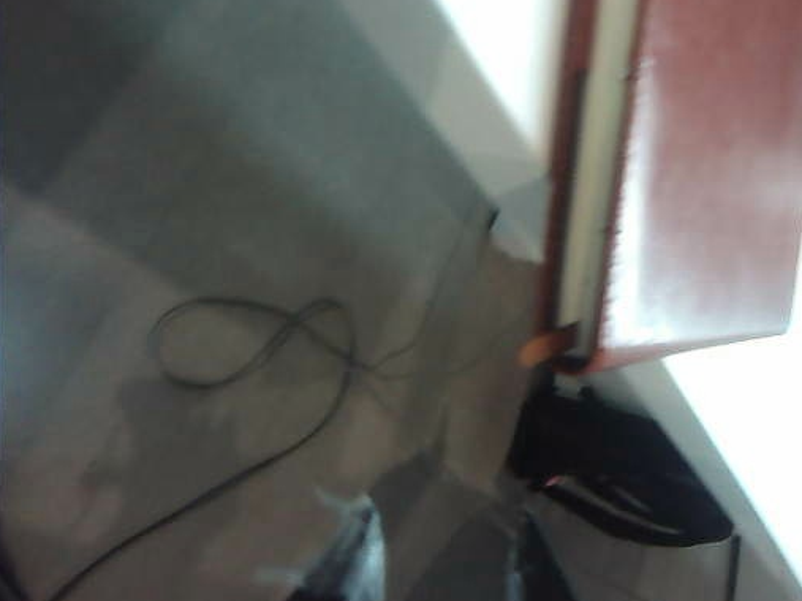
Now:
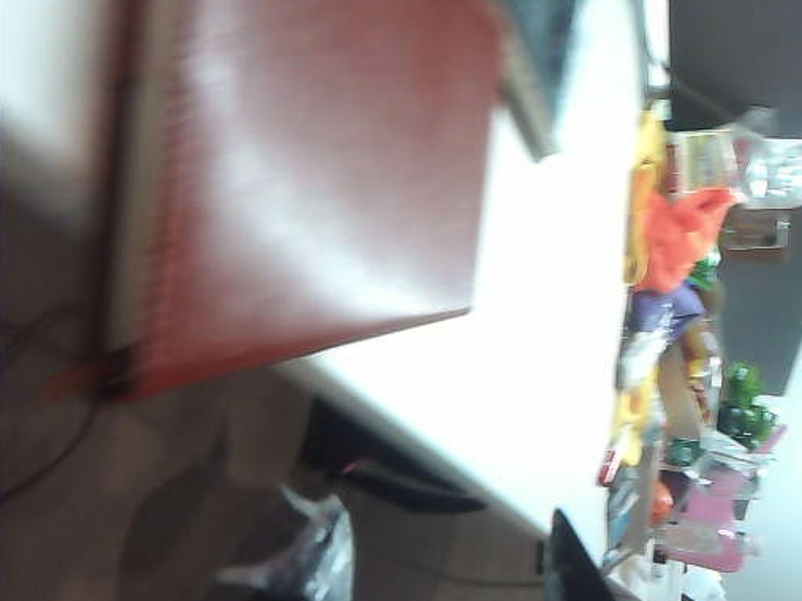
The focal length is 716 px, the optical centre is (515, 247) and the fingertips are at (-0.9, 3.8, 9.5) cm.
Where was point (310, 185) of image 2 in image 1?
[703, 184]
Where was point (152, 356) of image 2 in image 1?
[601, 335]
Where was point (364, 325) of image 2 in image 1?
[722, 332]
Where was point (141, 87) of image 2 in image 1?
[593, 76]
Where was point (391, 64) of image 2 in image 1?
[759, 67]
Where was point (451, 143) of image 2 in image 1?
[792, 150]
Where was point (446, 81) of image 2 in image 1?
[792, 88]
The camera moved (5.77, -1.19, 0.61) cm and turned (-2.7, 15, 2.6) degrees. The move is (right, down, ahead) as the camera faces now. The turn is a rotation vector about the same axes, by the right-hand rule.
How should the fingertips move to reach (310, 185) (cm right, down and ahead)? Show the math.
Match in image 1: (703, 184)
Lens distortion: small
Without the rotation = (703, 184) rotated by (2.7, -15, -2.6) degrees = (508, 148)
Parallax in x = 508 - 310 = 198 px
Pixels from centre = 508 - 515 = -7 px
Depth = (focal length * move right - pixels from centre * move ahead) / parallax = (716 * 5.77 - (-7) * 0.61) / 198 = (4131.32 - (-4.27)) / 198 = 4135.59 / 198 = 20.9 cm
Right of the camera = (x - centre x) * depth / focal length = (310 - 515) * 20.9 / 716 = -6.0 cm
Down from the camera = (y - centre y) * depth / focal length = (185 - 247) * 20.9 / 716 = -1.8 cm
From the fingertips = (right, down, depth) - fingertips = (-6.0, -1.8, 20.9) - (-0.9, 3.8, 9.5) = (-5.1, -5.6, 11.4) cm
If I closed now, would that point be between the fingertips? no
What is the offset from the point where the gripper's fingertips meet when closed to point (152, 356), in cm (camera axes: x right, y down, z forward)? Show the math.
Match in image 1: (601, 335)
Lens distortion: small
Without the rotation = (601, 335) rotated by (2.7, -15, -2.6) degrees = (416, 301)
Parallax in x = 416 - 152 = 264 px
Pixels from centre = 416 - 515 = -99 px
Depth = (focal length * move right - pixels from centre * move ahead) / parallax = (716 * 5.77 - (-99) * 0.61) / 264 = (4131.32 - (-60.39)) / 264 = 4191.71 / 264 = 15.9 cm
Right of the camera = (x - centre x) * depth / focal length = (152 - 515) * 15.9 / 716 = -8.1 cm
Down from the camera = (y - centre y) * depth / focal length = (356 - 247) * 15.9 / 716 = 2.4 cm
From the fingertips = (right, down, depth) - fingertips = (-8.1, 2.4, 15.9) - (-0.9, 3.8, 9.5) = (-7.2, -1.4, 6.4) cm
If I closed now, would that point be between the fingertips? no
